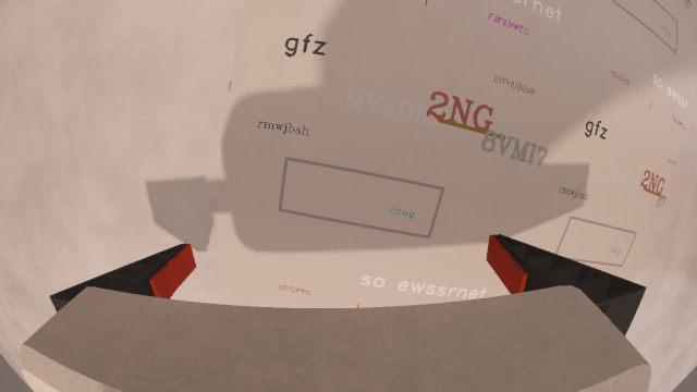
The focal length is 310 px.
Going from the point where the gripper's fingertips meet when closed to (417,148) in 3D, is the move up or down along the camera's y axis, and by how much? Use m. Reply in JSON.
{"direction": "up", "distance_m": 0.036}

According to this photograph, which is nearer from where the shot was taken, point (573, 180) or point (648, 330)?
point (573, 180)

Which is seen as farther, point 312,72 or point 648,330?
point 648,330

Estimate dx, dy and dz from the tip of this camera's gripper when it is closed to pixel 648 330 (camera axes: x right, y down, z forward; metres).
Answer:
(0.220, 0.076, 0.026)

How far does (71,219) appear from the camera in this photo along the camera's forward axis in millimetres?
111

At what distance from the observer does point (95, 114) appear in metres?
0.096

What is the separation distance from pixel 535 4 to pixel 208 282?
6.59 inches

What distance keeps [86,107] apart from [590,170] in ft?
0.701

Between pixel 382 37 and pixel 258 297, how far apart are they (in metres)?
0.108

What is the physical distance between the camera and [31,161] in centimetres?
10.2

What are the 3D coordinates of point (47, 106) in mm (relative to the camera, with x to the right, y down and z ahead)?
(-148, -44, 94)

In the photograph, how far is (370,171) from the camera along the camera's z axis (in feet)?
0.329

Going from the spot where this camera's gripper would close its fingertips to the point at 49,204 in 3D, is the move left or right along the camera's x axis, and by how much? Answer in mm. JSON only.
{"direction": "left", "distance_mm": 157}

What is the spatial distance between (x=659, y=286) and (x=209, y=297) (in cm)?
25.9

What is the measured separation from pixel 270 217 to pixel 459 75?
0.080 m

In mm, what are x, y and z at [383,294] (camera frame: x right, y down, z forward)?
(14, 39, 115)

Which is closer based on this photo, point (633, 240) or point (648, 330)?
point (633, 240)

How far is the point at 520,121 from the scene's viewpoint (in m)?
0.093

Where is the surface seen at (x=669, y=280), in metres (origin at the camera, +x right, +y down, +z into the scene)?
(0.209, 0.055, 0.115)

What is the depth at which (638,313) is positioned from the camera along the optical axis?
122 millimetres

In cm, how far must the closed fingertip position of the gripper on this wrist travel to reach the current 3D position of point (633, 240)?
14.9

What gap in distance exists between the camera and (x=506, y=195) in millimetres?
101

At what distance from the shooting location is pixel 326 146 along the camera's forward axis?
9.8 centimetres

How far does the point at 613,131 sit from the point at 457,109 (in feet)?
0.243

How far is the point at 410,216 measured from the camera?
0.105 metres
